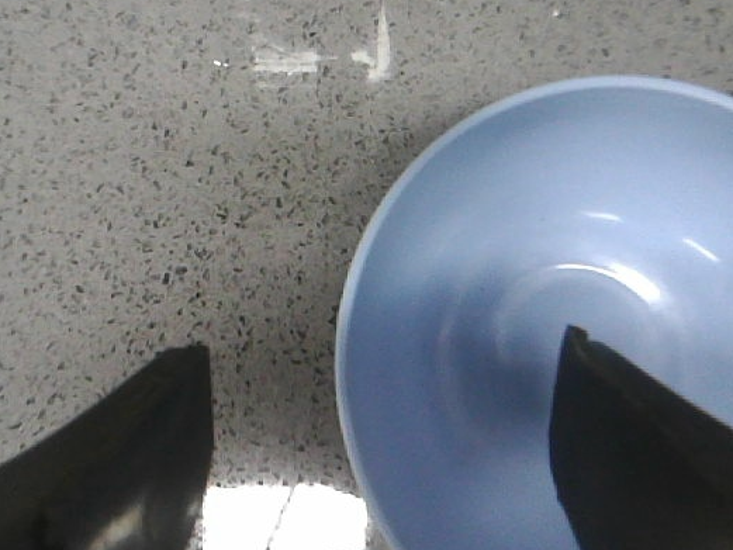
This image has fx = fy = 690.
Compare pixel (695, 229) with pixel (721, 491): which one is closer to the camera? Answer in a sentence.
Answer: Pixel (721, 491) is nearer.
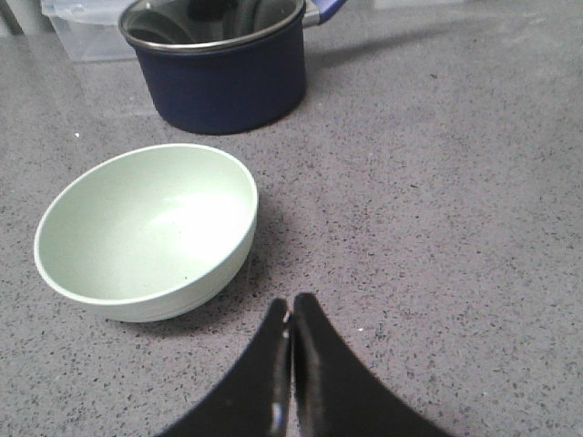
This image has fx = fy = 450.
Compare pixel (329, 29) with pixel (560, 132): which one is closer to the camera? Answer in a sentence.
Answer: Pixel (560, 132) is nearer.
